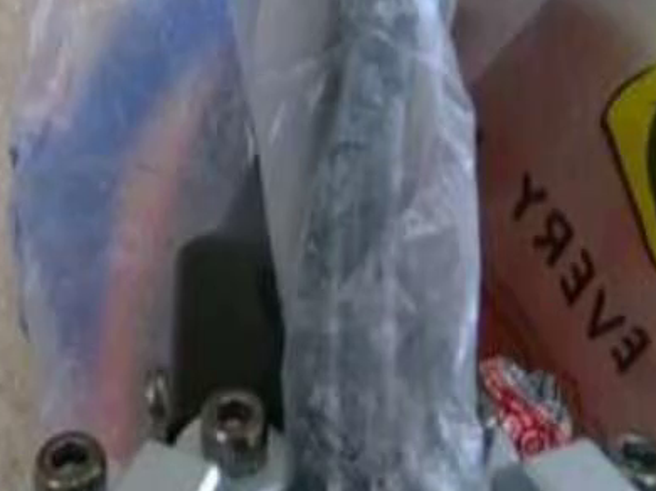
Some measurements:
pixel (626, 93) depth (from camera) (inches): 8.8
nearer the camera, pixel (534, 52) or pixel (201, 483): pixel (201, 483)
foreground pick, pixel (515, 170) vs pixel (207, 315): pixel (207, 315)
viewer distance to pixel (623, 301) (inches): 9.7
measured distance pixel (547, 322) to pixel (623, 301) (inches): 0.9
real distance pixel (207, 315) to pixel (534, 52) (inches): 5.5
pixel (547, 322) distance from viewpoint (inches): 10.3
